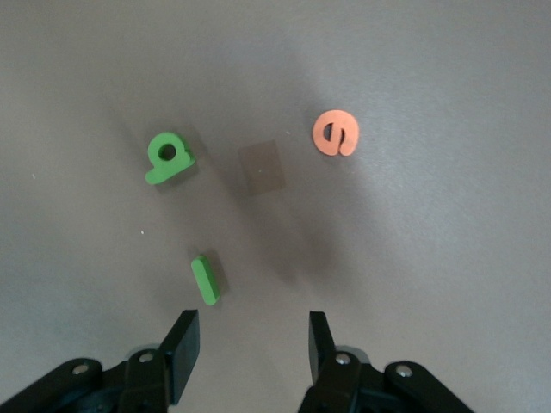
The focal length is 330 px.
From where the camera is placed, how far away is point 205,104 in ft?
0.659

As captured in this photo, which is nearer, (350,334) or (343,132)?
(343,132)

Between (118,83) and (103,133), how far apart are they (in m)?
0.033

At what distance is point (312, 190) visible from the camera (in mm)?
203

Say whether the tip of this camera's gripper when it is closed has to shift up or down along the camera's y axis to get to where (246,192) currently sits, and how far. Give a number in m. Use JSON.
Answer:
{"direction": "up", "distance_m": 0.069}

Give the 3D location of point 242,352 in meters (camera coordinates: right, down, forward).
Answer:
(-0.024, 0.100, 0.230)

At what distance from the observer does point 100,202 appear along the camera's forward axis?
222 mm

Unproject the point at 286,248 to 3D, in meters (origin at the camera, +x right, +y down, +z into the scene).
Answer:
(0.005, 0.026, 0.212)

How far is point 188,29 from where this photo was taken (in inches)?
7.63

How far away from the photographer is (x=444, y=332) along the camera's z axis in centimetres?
20.9

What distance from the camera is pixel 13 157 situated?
223mm

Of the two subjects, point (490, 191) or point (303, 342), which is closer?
point (490, 191)

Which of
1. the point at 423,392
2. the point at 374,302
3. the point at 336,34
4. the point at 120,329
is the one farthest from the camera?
the point at 120,329

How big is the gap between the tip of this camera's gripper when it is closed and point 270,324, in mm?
62

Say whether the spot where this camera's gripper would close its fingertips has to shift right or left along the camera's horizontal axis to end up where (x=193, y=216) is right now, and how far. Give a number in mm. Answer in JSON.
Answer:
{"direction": "left", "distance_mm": 44}

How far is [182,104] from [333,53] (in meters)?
0.094

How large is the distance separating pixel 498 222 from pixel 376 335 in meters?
0.101

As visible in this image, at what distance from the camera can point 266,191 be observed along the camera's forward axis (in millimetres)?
206

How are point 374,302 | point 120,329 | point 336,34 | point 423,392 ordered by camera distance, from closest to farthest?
1. point 423,392
2. point 336,34
3. point 374,302
4. point 120,329

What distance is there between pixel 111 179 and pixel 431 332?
22.9 centimetres

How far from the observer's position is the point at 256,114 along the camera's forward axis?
198 millimetres

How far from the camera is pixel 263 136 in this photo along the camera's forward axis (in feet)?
0.657

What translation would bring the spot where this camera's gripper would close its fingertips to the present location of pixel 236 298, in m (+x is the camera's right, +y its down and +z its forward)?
(-0.017, 0.001, 0.059)

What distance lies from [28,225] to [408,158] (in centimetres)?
25.7

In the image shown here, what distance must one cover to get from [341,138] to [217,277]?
11.9cm

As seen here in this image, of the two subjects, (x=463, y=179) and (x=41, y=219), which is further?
(x=41, y=219)

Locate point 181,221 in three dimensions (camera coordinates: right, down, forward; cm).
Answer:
(-6.3, 0.9, 21.7)
